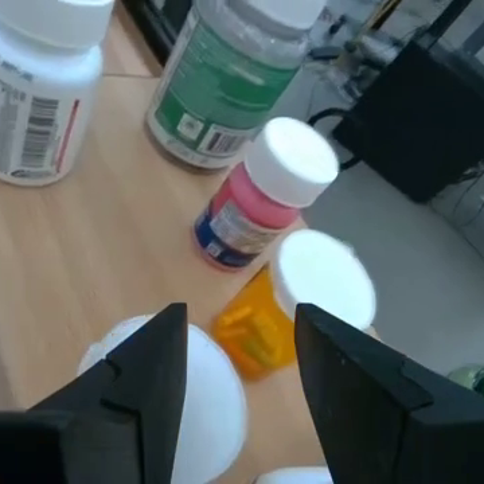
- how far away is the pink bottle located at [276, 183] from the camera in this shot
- 7.1 inches
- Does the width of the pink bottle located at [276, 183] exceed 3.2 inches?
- no
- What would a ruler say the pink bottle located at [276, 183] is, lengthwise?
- 3.2 inches
